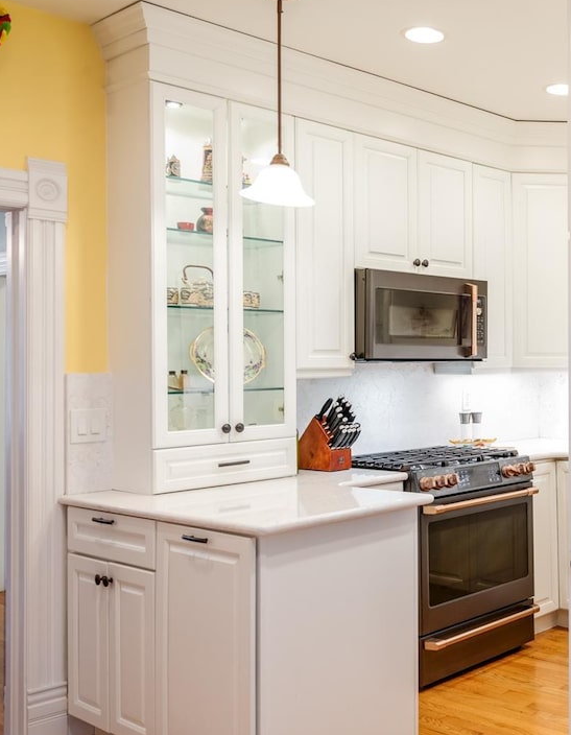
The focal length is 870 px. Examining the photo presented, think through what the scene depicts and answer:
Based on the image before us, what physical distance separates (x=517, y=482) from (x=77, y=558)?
2.08 metres

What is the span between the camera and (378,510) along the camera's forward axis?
2756 mm

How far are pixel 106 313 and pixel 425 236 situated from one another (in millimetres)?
1630

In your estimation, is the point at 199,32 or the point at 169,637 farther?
the point at 199,32

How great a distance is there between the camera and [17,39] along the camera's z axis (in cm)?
307

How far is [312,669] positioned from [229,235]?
1600mm

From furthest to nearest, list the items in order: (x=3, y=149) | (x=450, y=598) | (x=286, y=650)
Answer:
1. (x=450, y=598)
2. (x=3, y=149)
3. (x=286, y=650)

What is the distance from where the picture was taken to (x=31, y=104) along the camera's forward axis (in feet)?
10.2

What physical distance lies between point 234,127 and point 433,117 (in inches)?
49.3

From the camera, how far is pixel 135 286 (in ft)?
10.4

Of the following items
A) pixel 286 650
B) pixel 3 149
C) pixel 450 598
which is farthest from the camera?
pixel 450 598

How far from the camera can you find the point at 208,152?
326 centimetres

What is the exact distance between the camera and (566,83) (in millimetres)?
3963

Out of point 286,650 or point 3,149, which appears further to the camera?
point 3,149

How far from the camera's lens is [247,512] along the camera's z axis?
2.68 meters

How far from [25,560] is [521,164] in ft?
10.6

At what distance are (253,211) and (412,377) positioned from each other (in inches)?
61.3

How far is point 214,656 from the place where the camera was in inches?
100

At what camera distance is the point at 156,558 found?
276 cm

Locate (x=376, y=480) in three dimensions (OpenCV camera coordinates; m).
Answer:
(0.36, 0.45, 3.46)

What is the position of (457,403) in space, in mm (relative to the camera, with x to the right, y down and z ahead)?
(957, 200, 4841)

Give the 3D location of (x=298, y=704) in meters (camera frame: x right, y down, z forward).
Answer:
(0.04, 0.99, 2.54)

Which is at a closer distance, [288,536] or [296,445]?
[288,536]
